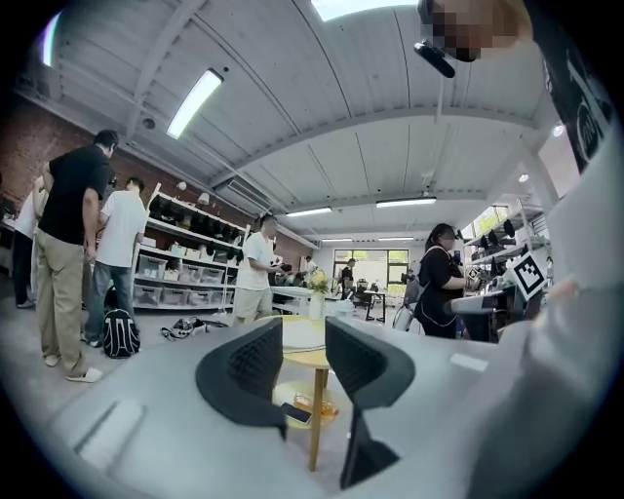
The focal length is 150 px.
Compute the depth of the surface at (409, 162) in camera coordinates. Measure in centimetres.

About 197.2 cm

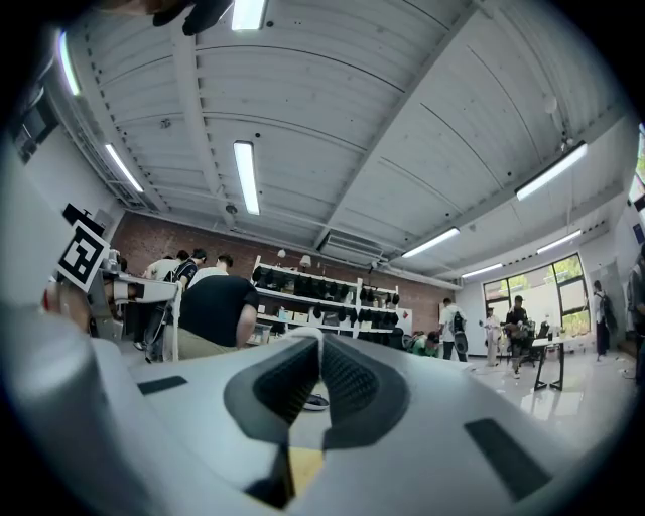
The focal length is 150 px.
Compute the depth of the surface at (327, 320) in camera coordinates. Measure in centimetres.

About 263.2 cm

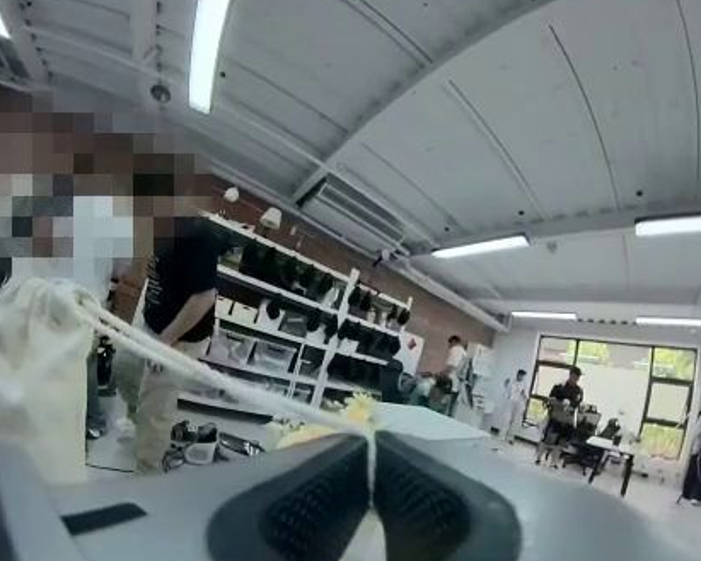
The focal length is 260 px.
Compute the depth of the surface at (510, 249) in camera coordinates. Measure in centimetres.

About 308.5 cm

